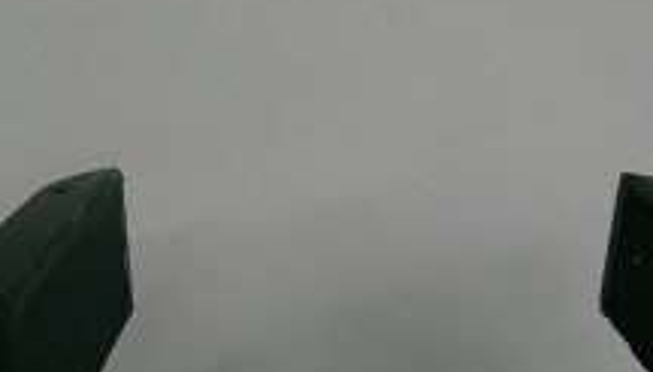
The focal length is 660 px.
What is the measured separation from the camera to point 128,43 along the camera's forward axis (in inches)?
6.80

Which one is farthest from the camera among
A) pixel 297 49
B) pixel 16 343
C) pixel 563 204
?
pixel 297 49

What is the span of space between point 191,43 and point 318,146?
0.05 m

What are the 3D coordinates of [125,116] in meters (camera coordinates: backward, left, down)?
(-0.157, 0.049, -0.017)

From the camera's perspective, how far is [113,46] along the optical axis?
17.1 cm

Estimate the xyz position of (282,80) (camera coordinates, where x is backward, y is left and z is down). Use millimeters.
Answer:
(-169, 11, -27)

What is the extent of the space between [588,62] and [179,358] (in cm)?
13.5

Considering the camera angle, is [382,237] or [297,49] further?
[297,49]

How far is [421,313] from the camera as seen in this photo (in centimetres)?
13.2

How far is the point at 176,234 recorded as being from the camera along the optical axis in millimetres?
138

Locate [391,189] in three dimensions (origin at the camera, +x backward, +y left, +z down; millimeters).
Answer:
(-151, -15, 1)

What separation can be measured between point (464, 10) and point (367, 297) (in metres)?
0.10

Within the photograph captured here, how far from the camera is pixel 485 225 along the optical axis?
5.78 inches

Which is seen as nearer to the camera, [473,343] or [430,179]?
[473,343]

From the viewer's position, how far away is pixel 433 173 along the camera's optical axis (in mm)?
154

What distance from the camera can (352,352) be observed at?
4.96 inches

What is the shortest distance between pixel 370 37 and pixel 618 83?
0.07 meters

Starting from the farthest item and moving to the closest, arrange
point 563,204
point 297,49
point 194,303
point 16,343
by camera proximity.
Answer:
point 297,49 → point 563,204 → point 194,303 → point 16,343

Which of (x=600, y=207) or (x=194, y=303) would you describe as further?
(x=600, y=207)

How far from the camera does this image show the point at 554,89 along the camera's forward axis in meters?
0.18

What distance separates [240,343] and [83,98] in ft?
0.25

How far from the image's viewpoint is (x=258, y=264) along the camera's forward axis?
136 millimetres

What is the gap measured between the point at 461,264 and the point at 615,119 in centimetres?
6.5
